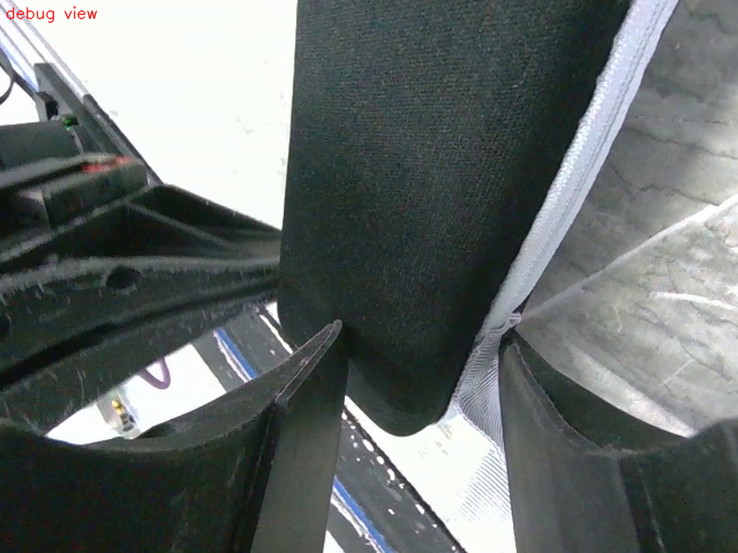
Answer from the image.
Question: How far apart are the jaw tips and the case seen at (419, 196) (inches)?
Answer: 2 inches

